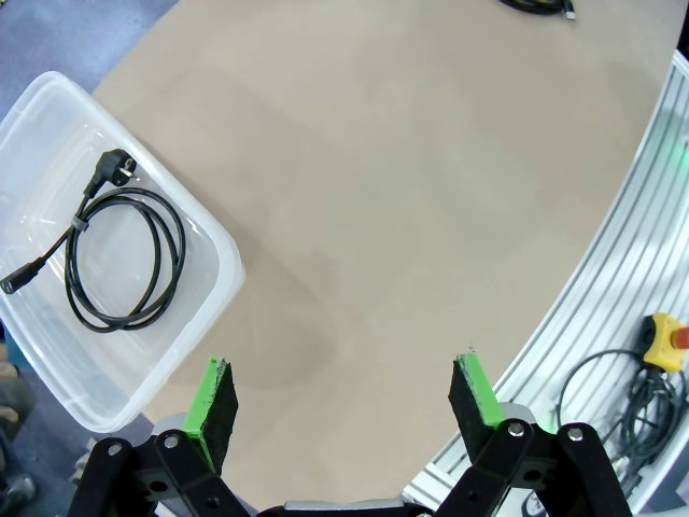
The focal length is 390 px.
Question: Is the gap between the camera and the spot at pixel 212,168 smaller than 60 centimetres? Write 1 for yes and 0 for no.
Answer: 1

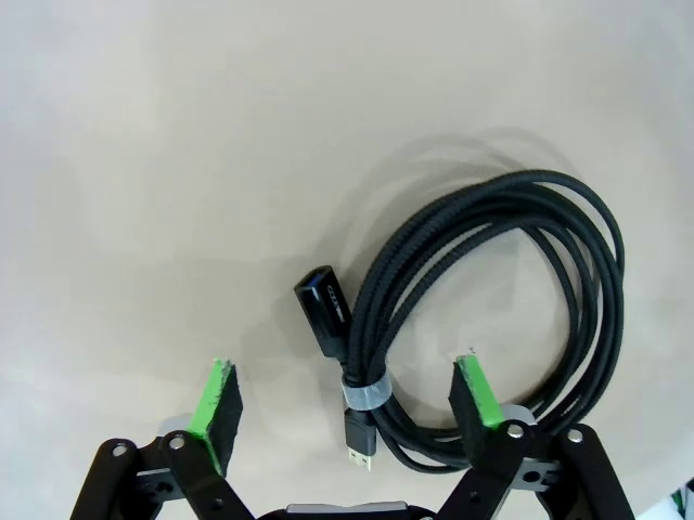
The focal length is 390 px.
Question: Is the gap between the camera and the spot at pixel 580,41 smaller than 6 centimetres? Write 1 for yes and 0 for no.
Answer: 0

